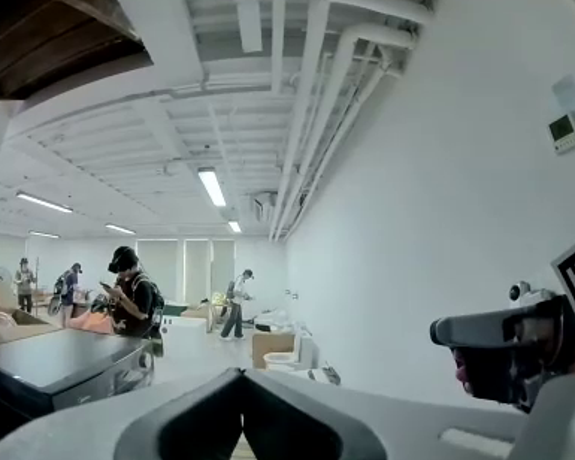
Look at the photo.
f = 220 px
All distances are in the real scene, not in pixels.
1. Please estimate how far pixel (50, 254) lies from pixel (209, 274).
401.7 cm.
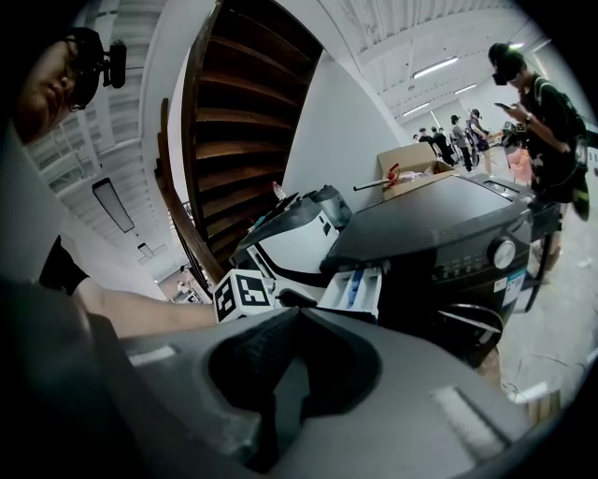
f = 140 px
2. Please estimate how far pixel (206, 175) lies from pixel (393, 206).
145.7 cm.
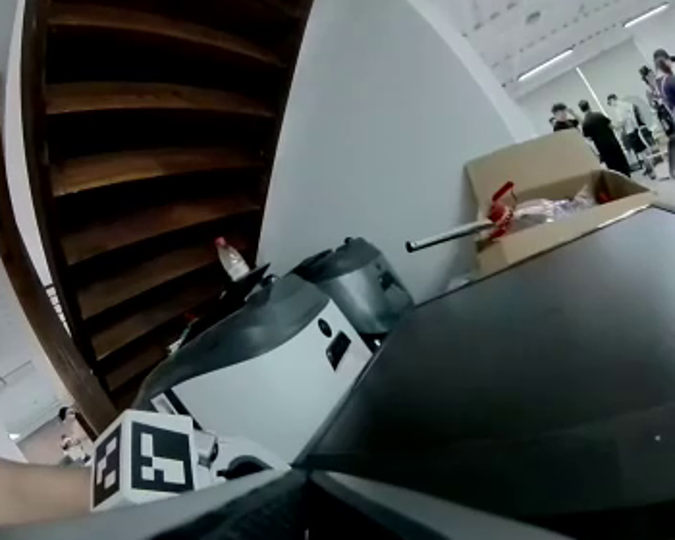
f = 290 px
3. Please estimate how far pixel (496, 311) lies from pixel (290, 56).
170.6 cm.
